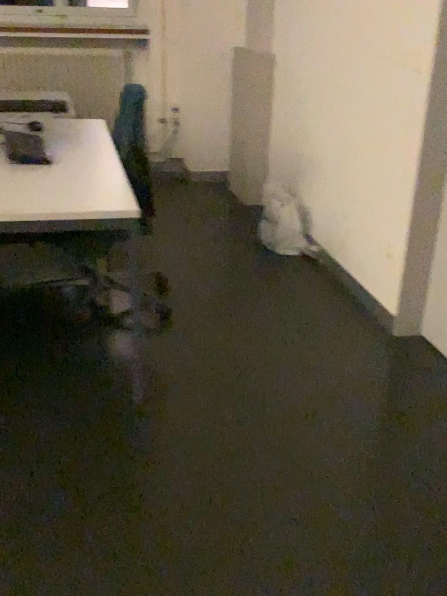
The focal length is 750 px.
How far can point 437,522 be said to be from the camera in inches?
83.8

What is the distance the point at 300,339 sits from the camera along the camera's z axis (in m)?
3.23

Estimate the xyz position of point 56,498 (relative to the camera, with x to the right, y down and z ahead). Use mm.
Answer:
(-489, 588, 2191)

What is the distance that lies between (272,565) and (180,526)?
0.29 m

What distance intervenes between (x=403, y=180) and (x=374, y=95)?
458mm

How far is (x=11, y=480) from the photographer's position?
2.27m

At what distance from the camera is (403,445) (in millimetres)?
2498

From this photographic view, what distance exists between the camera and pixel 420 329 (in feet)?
10.6

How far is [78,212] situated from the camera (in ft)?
8.14

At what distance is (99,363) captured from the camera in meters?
2.96

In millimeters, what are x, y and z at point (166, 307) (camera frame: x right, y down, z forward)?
(-265, 45, 3489)

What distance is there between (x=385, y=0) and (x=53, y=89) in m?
2.36

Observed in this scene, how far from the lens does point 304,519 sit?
2.13m

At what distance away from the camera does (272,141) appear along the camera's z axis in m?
4.76

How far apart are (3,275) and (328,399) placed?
1824 mm

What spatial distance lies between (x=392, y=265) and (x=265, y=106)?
192 cm

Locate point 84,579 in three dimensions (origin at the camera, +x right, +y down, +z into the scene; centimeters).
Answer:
(-35, 72, 189)

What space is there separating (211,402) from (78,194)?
2.86 feet
